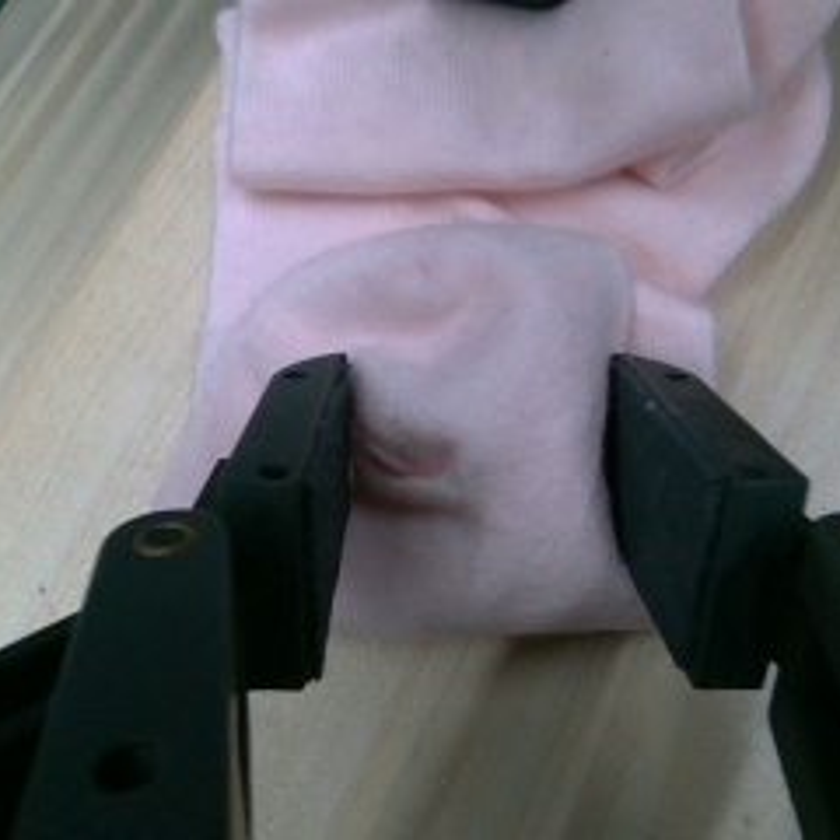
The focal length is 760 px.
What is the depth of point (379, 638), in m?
0.11
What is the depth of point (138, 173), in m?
0.13
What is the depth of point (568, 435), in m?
0.09
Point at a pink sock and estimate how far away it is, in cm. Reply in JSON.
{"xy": [456, 246], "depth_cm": 9.2}
